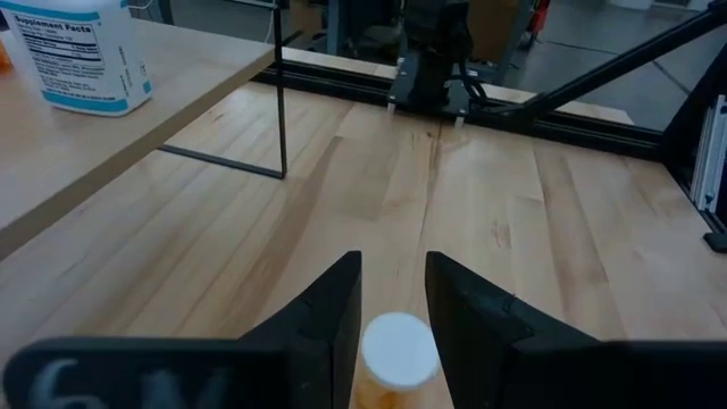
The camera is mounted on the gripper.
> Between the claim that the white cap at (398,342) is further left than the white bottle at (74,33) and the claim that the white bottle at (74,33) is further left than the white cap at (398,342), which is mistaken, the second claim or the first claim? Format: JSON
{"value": "the first claim"}
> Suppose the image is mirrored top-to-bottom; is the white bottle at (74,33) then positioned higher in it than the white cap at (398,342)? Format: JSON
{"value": "no"}
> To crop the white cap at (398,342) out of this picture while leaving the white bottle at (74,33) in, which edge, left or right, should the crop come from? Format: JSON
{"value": "right"}
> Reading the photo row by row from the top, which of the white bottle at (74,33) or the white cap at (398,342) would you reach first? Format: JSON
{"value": "the white bottle"}
